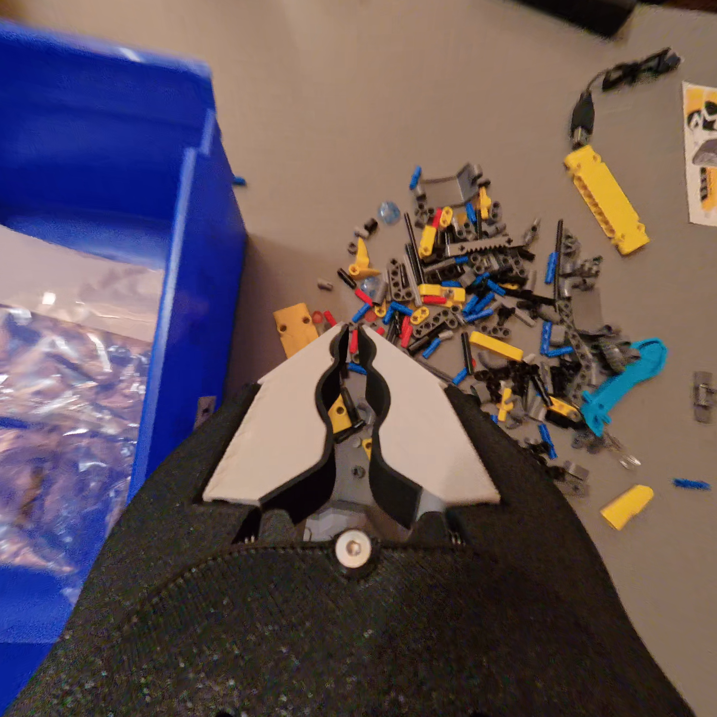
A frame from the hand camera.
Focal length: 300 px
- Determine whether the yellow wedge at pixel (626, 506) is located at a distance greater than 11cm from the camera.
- Yes
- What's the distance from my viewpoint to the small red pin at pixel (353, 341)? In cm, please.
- 12.4cm
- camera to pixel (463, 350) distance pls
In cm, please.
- 21.7cm
